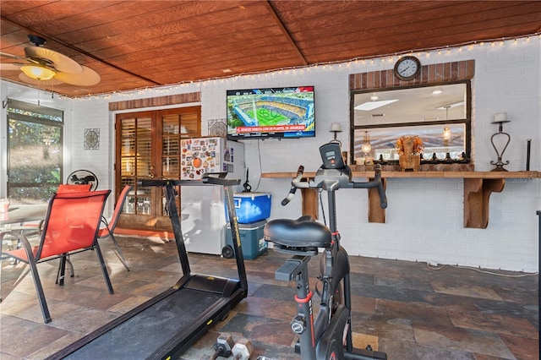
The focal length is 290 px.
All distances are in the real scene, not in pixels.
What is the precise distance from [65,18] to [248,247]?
3349 millimetres

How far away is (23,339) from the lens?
2.02 m

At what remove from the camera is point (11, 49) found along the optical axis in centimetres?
381

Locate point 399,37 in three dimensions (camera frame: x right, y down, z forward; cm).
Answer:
(154, -170, 347)

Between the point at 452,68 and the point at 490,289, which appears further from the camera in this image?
the point at 452,68

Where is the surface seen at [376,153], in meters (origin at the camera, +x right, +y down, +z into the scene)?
(1.49, -0.37, 4.08)

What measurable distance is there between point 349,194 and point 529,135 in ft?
7.20

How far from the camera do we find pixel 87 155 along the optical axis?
5941 millimetres

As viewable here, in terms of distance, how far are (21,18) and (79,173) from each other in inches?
130

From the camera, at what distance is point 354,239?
4156 mm

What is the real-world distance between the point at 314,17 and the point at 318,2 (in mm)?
248

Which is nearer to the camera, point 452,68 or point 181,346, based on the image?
point 181,346

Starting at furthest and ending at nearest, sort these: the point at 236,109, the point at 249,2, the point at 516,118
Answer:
1. the point at 236,109
2. the point at 516,118
3. the point at 249,2

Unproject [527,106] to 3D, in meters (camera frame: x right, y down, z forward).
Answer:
(3.04, -0.88, 3.44)

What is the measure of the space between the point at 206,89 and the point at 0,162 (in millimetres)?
3675

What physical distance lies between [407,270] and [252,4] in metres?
3.41

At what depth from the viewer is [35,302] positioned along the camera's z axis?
2.61m

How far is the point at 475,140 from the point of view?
362cm

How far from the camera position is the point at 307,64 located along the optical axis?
14.2ft

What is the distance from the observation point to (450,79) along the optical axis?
12.2ft

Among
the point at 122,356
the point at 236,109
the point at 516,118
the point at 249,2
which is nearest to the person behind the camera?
the point at 122,356

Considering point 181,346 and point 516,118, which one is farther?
point 516,118

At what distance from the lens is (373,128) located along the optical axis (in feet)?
13.5
